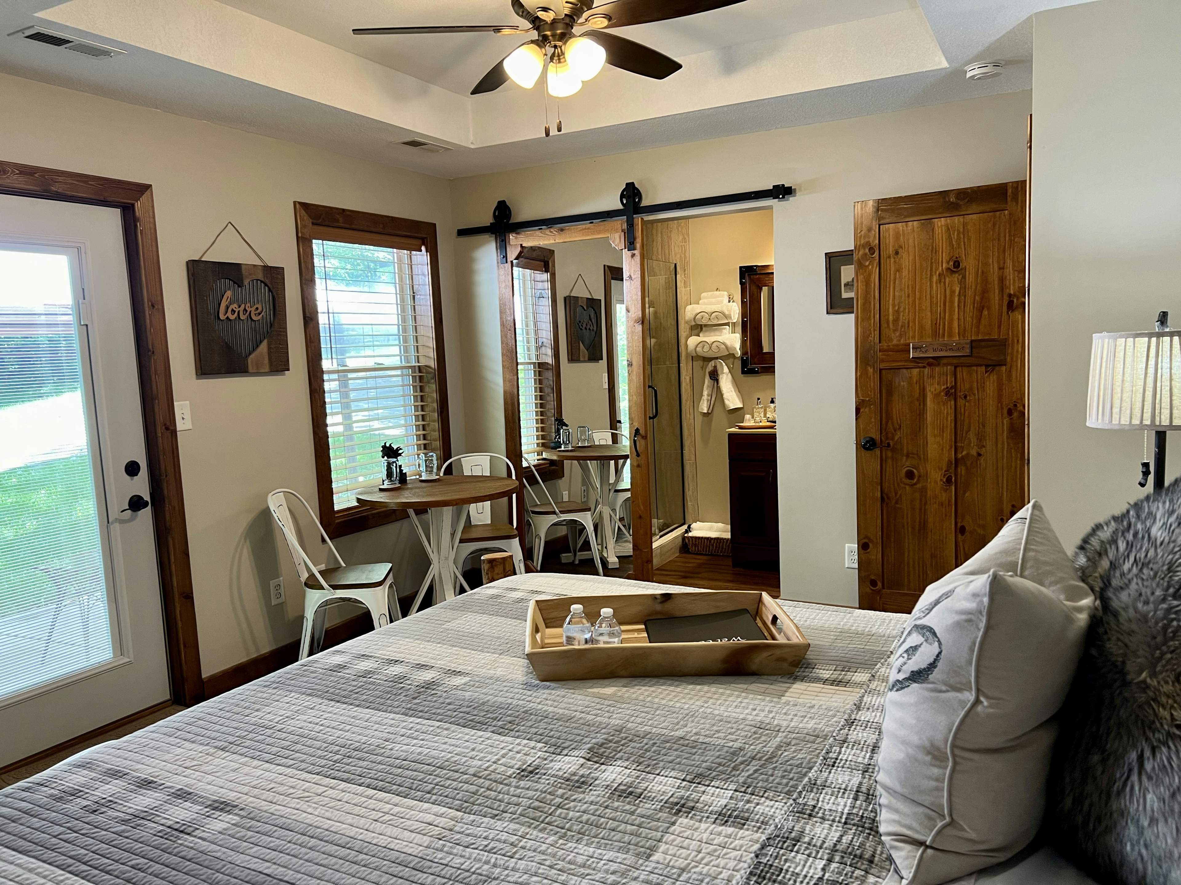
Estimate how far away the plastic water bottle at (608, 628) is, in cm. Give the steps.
Endpoints: (606, 607), (606, 644)
Real span ≈ 8.4 cm
Apparent span = 644 - 607 = 37 px
Focal length ≈ 810 px
Distance from the camera = focal length * real span / apparent span = 810 * 8.4 / 37 = 183.9 cm
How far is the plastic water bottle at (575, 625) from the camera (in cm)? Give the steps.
Endpoints: (577, 604), (577, 646)
Real span ≈ 9.5 cm
Apparent span = 646 - 604 = 42 px
Distance from the camera = focal length * real span / apparent span = 810 * 9.5 / 42 = 183.2 cm
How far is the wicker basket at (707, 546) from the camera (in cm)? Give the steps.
Endpoints: (684, 544), (730, 547)
Real span ≈ 31.3 cm
Apparent span = sqrt((730 - 684)^2 + (547 - 544)^2) = 46 px
Distance from the camera = focal length * real span / apparent span = 810 * 31.3 / 46 = 551.2 cm
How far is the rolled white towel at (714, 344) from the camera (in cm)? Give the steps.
Endpoints: (687, 345), (740, 340)
Real span ≈ 36.3 cm
Apparent span = sqrt((740 - 687)^2 + (345 - 340)^2) = 53 px
Distance from the camera = focal length * real span / apparent span = 810 * 36.3 / 53 = 554.8 cm
